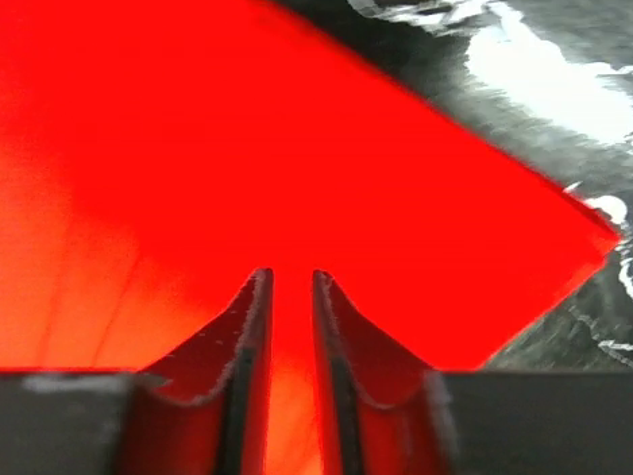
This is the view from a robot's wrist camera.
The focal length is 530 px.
Query: Depth-wise, pixel x=97, y=37 or pixel x=104, y=240: which comes first?
Result: pixel x=97, y=37
Query: Depth to pixel x=181, y=141, please.
Result: 15.8 centimeters
Query: Pixel x=104, y=240 and pixel x=45, y=72: distance?
Result: 5.8 centimeters
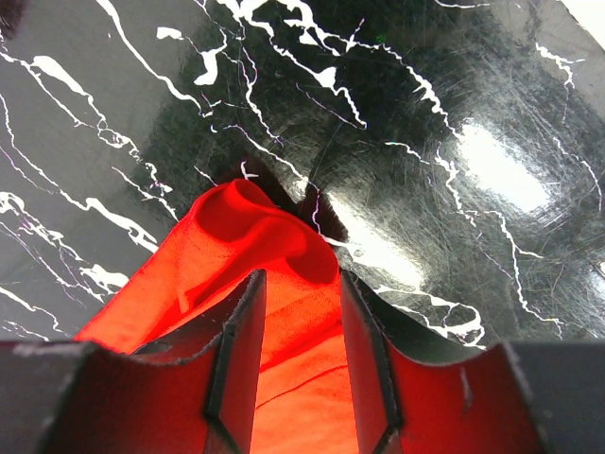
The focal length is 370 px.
Query: Depth-wise, pixel x=159, y=226 or pixel x=201, y=117: which comes first?
Result: pixel x=201, y=117
Query: Depth to pixel x=85, y=186, please.
Result: 20.4 centimeters
Query: Pixel x=201, y=117 and pixel x=85, y=186: distance?
Result: 8.9 centimeters
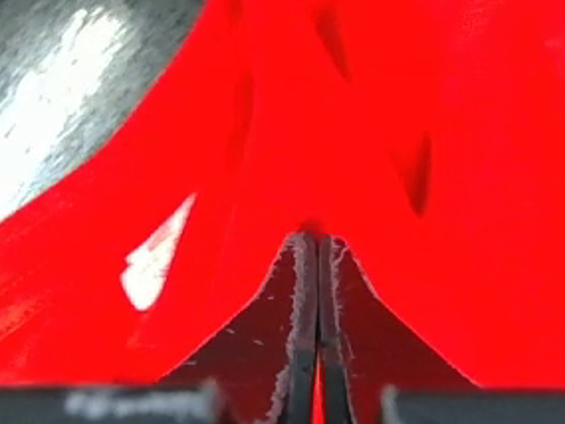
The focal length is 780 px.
Query: Depth to pixel x=472, y=349, please.
Result: 19.1 centimeters
Query: Pixel x=462, y=133 and pixel x=226, y=135: distance?
Result: 5.7 centimeters
